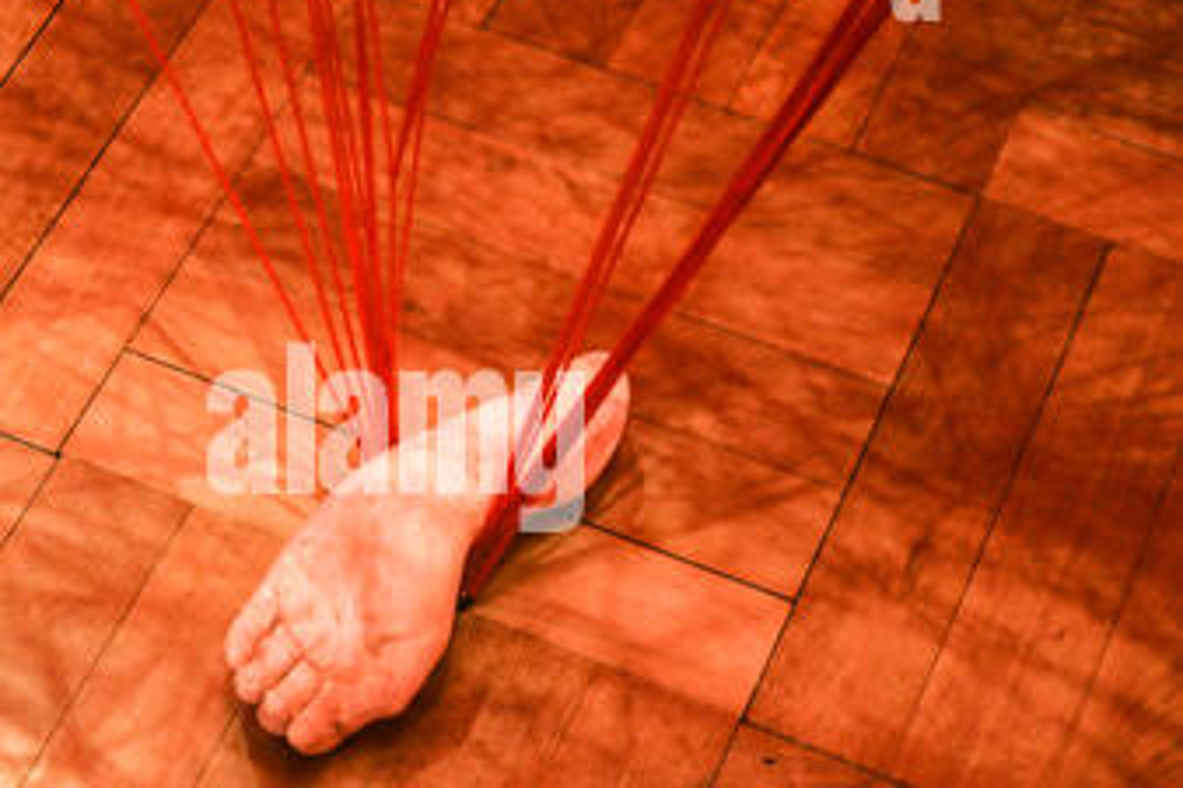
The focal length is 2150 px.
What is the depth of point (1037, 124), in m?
1.107
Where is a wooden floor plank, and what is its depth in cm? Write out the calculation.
Position in the image: (929, 492)
Edge pixels: (817, 744), (1048, 225)
Span in pixels = sqrt((1048 - 817)**2 + (744 - 225)**2) = 568 px
Physical span ~ 27.0 cm
Distance from the camera = focal length * physical span / span in pixels = 2150 * 27.0 / 568 = 102.2 cm
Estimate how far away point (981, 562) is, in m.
1.008
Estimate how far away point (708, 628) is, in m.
0.994
